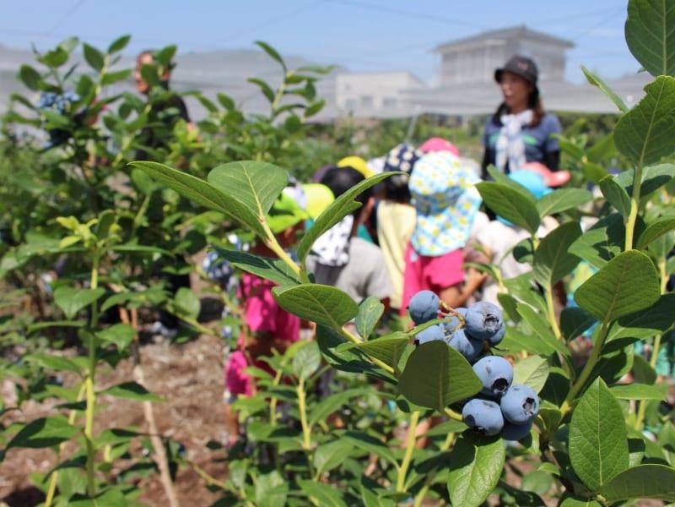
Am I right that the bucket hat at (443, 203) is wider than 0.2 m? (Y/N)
Y

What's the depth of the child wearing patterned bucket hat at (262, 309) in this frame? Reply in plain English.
Its depth is about 3.39 m.

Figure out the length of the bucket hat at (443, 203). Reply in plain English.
It comes to about 0.38 m.

